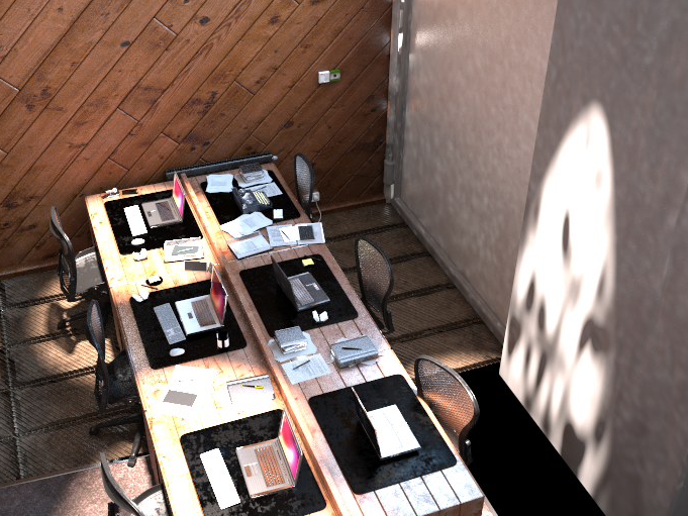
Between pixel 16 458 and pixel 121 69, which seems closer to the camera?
pixel 16 458

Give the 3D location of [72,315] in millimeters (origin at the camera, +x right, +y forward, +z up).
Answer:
(-2338, 7692, -495)

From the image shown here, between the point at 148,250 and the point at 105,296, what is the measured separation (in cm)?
55

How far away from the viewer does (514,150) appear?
6.72 meters

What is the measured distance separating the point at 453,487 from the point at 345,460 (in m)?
0.67

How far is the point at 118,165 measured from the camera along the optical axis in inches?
312

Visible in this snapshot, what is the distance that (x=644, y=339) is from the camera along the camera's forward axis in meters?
5.14

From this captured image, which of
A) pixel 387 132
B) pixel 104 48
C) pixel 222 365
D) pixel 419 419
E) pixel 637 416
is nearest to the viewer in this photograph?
pixel 637 416

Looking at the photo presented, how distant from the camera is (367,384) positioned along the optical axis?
6.01 metres

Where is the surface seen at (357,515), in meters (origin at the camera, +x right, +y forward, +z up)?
(0.08, 5.16, -1.48)

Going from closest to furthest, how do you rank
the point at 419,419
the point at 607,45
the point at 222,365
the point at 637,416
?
1. the point at 607,45
2. the point at 637,416
3. the point at 419,419
4. the point at 222,365

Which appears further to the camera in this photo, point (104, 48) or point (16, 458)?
point (104, 48)

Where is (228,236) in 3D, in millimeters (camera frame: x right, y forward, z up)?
(-951, 7382, 175)

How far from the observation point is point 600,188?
522 centimetres

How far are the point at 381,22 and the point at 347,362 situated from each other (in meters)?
3.46

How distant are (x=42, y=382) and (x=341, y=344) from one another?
8.21 feet

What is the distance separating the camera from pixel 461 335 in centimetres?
756

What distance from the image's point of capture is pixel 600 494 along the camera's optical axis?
19.5 ft

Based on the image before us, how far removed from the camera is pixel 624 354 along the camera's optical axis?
211 inches

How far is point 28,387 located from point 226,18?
341 cm

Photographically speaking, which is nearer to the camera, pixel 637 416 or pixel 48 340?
pixel 637 416

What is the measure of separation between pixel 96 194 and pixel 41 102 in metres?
0.95

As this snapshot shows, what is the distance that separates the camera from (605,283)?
17.7 feet
